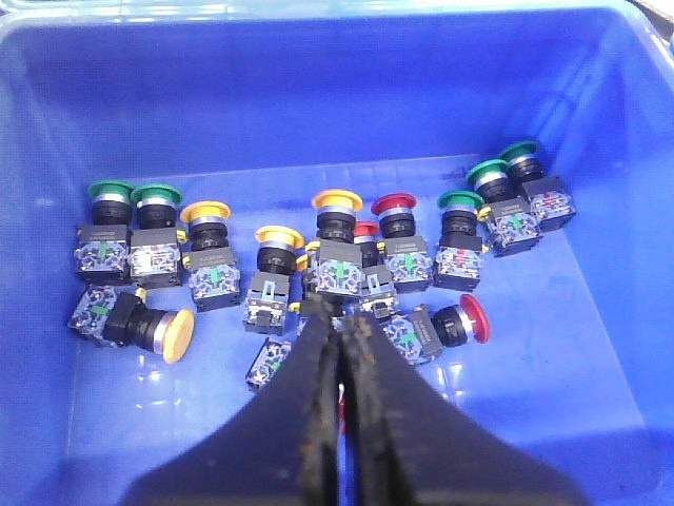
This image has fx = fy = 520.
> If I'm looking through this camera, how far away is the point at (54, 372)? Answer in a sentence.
The point at (54, 372) is at a depth of 32.8 centimeters.
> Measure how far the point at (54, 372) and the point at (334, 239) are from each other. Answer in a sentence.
The distance from the point at (54, 372) to the point at (334, 239) is 19.9 centimeters.
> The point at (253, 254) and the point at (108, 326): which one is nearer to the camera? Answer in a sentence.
Measured from the camera, the closer of the point at (253, 254) and the point at (108, 326) is the point at (108, 326).
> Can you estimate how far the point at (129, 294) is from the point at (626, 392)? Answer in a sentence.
The straight-line distance between the point at (626, 392) and the point at (129, 294) is 36.6 centimeters.
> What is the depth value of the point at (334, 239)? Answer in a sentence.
From where the picture was taken, the point at (334, 239) is about 36.8 centimeters away.
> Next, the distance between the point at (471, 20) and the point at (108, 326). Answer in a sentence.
The 3D distance between the point at (471, 20) and the point at (108, 326) comes to 31.8 centimeters.
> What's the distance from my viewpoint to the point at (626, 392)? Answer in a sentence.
From where the picture was taken, the point at (626, 392) is about 38.4 centimeters away.
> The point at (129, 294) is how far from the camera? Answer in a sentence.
The depth of the point at (129, 294) is 36.2 centimeters.
